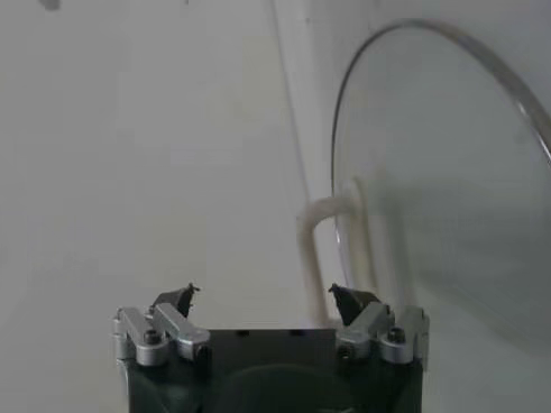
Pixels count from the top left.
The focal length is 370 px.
Estimate how far the cover seen at (456, 212) lies from the spot at pixel (511, 65) in the physical scene. I need it in centimetres. Answer: 7.9 centimeters
Estimate how far the spot at pixel (375, 273) lies from the spot at pixel (451, 240) in the physical scene. I need it in centimetres. Answer: 12.6 centimeters
Estimate how far the spot at pixel (532, 237) lies from the spot at pixel (126, 80) in the physical scene. I need it in centimetres. Answer: 50.9 centimeters
Estimate how far the spot at pixel (549, 146) lies from the spot at pixel (125, 145) in the physical scene. I need it in centimetres. Answer: 48.3 centimeters
What's the z-distance of the cover seen at (456, 212) from the camera in centimetres? Answer: 20.7 centimeters
Of the two, the spot at pixel (511, 65) and the spot at pixel (125, 145), which is closest to the camera? Answer: The spot at pixel (511, 65)
Estimate how far from the lens the spot at pixel (375, 273) is. I need it in centimetres. Answer: 33.6 centimeters
